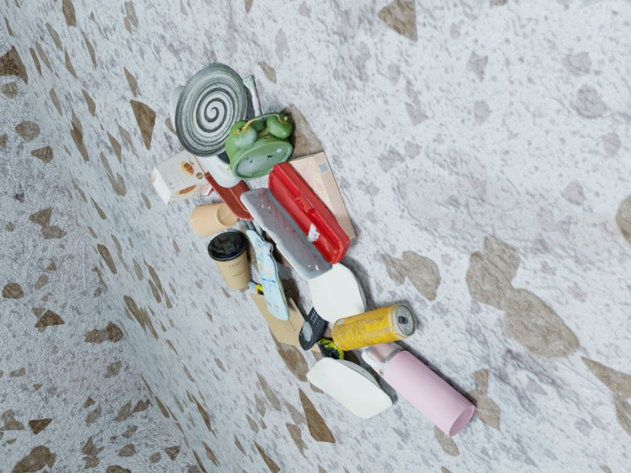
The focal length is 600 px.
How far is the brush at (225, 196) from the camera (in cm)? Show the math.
Opposite edges: (207, 172), (249, 220)
Real span parallel to the image plane ≈ 13.5 cm
Span in pixels = √((249 - 207)² + (220 - 172)²) = 64 px
Depth = focal length · real span / span in pixels = 600 · 13.5 / 64 = 126.6 cm
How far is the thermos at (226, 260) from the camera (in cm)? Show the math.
Opposite edges: (233, 231), (233, 289)
Real span parallel to the image plane ≈ 13.9 cm
Span in pixels = 289 - 231 = 58 px
Depth = focal length · real span / span in pixels = 600 · 13.9 / 58 = 143.8 cm
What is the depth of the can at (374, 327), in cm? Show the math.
Opposite edges: (332, 339), (415, 317)
Real span parallel to the image plane ≈ 14.5 cm
Span in pixels = √((415 - 332)² + (339 - 317)²) = 86 px
Depth = focal length · real span / span in pixels = 600 · 14.5 / 86 = 101.2 cm
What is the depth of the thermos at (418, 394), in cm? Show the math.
Opposite edges: (372, 345), (465, 426)
Real span parallel to the image plane ≈ 20.6 cm
Span in pixels = √((465 - 372)² + (426 - 345)²) = 123 px
Depth = focal length · real span / span in pixels = 600 · 20.6 / 123 = 100.5 cm
